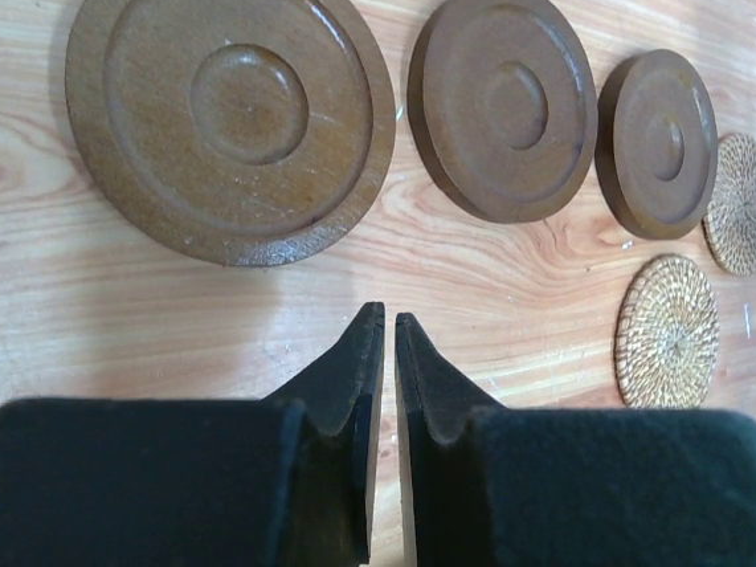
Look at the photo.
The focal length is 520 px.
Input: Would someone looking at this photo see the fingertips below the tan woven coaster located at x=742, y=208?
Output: yes
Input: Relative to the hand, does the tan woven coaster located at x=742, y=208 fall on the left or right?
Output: right
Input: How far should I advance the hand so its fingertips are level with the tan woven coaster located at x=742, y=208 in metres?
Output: 0.178 meters
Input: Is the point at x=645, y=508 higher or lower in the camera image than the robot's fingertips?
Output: lower
